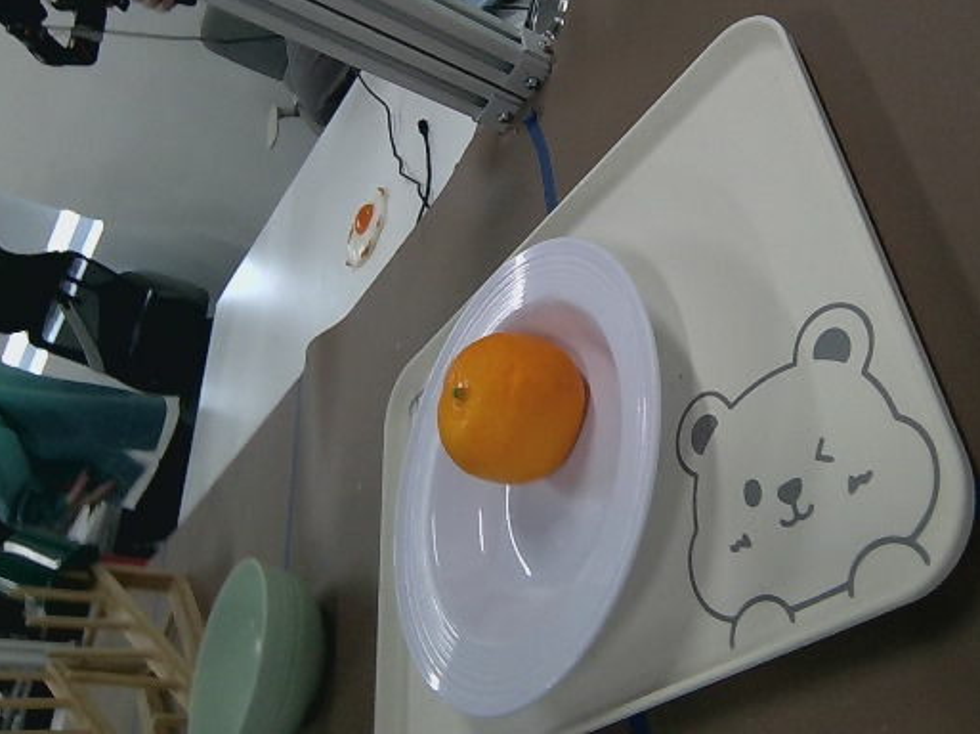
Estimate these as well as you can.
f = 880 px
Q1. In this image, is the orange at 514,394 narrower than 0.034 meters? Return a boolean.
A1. false

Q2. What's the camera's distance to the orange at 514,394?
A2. approx. 0.410 meters

